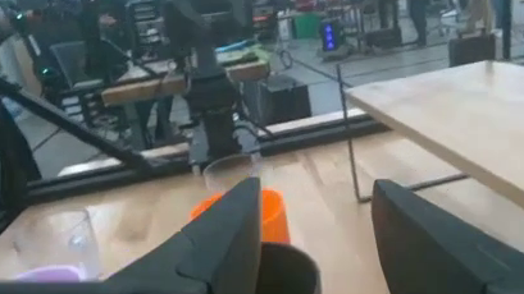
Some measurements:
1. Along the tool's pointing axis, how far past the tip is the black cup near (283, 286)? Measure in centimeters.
9.2 centimeters more.
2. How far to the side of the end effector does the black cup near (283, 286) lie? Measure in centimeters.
1.1 centimeters to the left to line up with the black cup near (283, 286).
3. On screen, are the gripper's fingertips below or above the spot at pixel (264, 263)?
In the image, the gripper's fingertips are above the spot at pixel (264, 263).
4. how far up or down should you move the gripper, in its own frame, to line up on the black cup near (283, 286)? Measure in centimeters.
In the gripper frame, the vertical correction needed to align with the black cup near (283, 286) is 10.7 centimeters down.
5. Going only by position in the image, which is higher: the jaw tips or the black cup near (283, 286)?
In the image, the jaw tips appear higher than the black cup near (283, 286).
